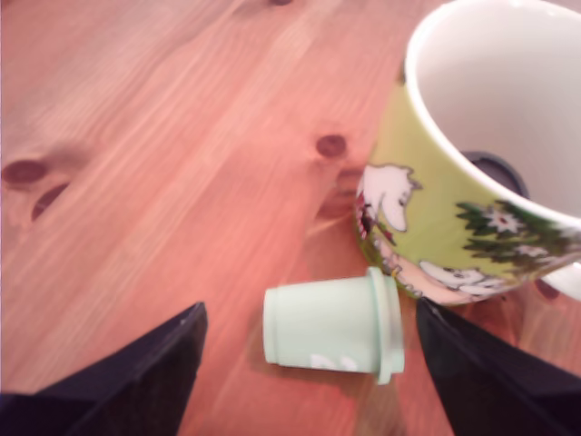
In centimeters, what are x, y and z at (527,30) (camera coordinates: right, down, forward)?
(7.5, -6.1, 13.0)

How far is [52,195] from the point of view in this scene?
161 mm

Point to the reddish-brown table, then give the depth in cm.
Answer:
(162,163), 17.5 cm

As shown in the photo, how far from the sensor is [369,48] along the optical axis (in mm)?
226

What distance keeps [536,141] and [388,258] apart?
0.220 ft

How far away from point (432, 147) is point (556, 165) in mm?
74

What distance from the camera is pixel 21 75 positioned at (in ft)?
0.61

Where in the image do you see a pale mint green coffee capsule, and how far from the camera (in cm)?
[332,325], 12.5 cm

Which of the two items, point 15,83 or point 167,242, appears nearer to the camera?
point 167,242

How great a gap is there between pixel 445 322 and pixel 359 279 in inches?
1.42

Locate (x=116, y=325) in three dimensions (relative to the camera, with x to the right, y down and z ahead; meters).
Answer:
(-0.061, 0.036, 0.142)

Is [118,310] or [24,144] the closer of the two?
[118,310]

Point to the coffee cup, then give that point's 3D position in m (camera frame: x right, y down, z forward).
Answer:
(454, 227), at (0.043, 0.002, 0.109)

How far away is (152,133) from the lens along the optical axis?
0.18m

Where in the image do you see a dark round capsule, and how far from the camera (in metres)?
(497, 170), 0.132 metres

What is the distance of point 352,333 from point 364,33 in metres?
0.18

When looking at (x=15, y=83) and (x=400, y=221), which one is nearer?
(x=400, y=221)

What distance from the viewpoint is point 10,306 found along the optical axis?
0.14 m

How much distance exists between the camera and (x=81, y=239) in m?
0.15

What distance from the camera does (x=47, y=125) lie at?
175mm

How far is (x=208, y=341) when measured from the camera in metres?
0.14
